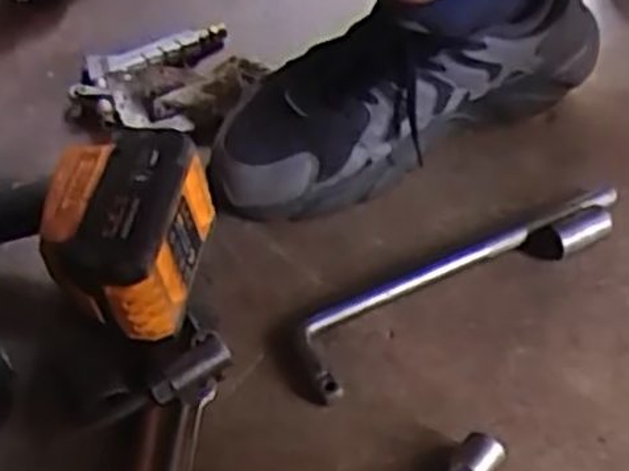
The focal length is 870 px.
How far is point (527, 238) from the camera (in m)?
0.513
